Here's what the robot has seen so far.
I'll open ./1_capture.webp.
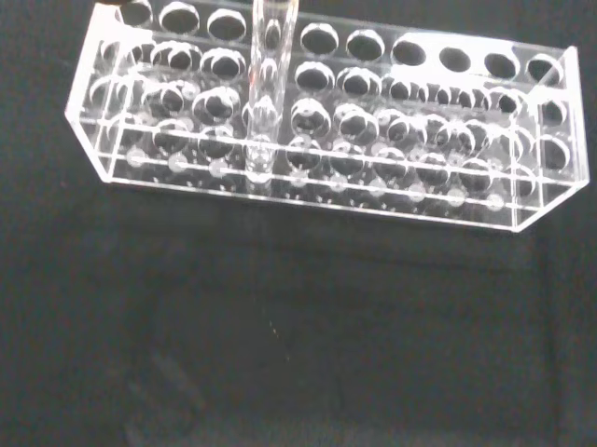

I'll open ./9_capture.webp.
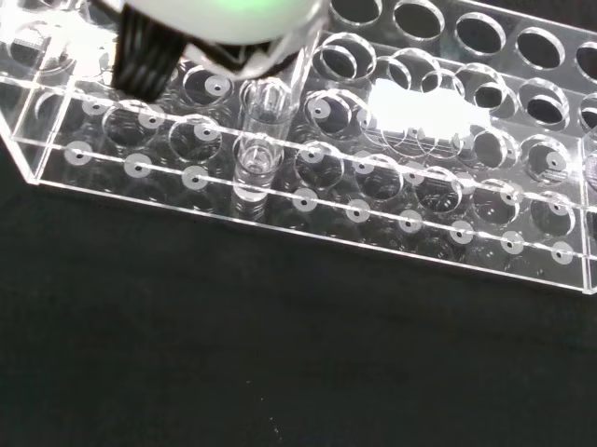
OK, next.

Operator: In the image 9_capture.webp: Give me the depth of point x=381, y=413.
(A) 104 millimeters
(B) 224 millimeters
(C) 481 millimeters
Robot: (B) 224 millimeters
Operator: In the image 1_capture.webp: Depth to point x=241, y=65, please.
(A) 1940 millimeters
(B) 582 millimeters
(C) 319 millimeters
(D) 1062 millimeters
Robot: (C) 319 millimeters
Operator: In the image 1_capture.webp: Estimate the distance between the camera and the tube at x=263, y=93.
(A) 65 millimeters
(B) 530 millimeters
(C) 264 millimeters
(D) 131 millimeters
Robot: (C) 264 millimeters
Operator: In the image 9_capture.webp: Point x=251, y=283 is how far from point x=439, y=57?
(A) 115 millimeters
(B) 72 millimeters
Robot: (A) 115 millimeters
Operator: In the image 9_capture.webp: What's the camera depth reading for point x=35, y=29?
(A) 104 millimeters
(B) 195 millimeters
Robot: (B) 195 millimeters
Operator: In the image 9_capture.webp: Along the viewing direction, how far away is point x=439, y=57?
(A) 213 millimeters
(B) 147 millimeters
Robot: (A) 213 millimeters
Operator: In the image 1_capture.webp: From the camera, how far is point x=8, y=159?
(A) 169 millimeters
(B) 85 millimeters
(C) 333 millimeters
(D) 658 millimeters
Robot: (C) 333 millimeters
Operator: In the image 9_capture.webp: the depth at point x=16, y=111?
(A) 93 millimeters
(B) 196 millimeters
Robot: (B) 196 millimeters
